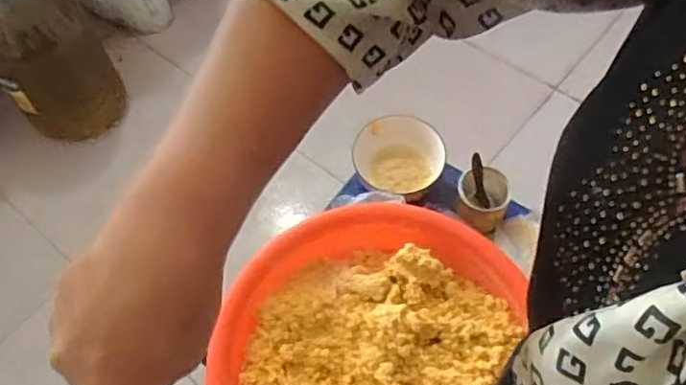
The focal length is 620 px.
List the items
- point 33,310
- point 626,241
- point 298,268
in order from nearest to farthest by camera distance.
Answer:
point 626,241
point 298,268
point 33,310

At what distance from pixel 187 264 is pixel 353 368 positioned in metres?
0.583

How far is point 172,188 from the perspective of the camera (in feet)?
0.930

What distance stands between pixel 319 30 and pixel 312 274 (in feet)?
2.026

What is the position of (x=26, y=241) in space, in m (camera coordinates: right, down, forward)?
(-0.894, 0.140, 1.757)

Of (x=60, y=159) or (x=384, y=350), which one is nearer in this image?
(x=384, y=350)

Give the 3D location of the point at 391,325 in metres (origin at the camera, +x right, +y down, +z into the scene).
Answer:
(0.063, 0.171, 0.797)

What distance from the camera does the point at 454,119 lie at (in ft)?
5.543

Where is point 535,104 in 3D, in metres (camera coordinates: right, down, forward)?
(0.534, -0.243, 1.717)

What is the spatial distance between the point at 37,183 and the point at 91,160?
16.4cm

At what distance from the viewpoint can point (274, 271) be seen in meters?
0.872

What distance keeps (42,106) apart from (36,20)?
0.235 meters

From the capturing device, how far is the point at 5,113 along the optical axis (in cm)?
205.6

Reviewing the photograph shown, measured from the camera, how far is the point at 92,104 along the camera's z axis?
1.860m

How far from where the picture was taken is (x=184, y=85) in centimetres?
201.7

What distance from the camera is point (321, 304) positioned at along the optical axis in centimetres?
86.1

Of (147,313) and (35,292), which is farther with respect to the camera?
(35,292)

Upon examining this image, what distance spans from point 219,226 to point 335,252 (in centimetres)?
62.5

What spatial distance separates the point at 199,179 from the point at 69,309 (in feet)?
0.294

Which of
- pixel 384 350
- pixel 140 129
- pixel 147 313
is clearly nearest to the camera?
pixel 147 313

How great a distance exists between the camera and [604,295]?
247 mm

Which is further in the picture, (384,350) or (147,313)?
(384,350)

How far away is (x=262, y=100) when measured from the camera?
29.9 centimetres
